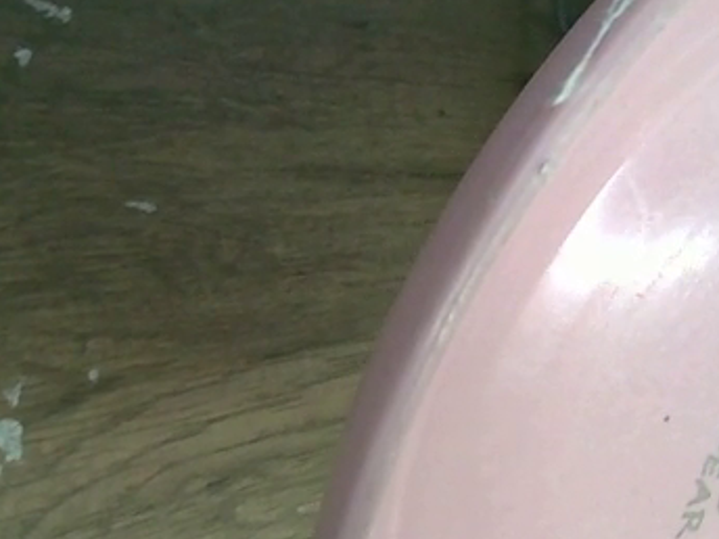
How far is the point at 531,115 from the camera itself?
7.2 cm

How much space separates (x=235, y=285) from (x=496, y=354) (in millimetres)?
197

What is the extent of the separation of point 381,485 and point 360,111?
10.44 inches

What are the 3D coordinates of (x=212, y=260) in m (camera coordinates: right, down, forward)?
(-0.051, -0.003, 0.283)

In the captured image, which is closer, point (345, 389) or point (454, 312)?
point (454, 312)

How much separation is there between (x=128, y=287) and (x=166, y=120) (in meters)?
0.061

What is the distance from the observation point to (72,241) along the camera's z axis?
0.848ft

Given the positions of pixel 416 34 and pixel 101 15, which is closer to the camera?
pixel 101 15

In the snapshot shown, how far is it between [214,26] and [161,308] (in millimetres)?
107

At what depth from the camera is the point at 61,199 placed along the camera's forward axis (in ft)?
0.851

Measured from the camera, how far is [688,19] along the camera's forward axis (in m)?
0.091

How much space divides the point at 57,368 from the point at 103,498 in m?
0.043

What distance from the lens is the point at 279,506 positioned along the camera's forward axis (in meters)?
0.278

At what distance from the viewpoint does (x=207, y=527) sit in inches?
10.36

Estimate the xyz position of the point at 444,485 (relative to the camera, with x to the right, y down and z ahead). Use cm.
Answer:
(1.0, 2.7, 10.0)

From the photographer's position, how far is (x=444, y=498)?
10.1cm

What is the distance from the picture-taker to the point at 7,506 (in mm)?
232

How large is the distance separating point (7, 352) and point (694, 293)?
0.202 m

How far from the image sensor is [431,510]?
101 mm

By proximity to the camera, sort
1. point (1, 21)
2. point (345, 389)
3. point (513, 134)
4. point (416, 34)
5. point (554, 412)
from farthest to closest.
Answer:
point (416, 34), point (345, 389), point (1, 21), point (554, 412), point (513, 134)

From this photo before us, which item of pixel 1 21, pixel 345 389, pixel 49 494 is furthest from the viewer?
pixel 345 389

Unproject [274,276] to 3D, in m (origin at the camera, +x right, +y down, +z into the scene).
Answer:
(-0.031, 0.003, 0.294)

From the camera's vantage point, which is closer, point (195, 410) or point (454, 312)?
point (454, 312)
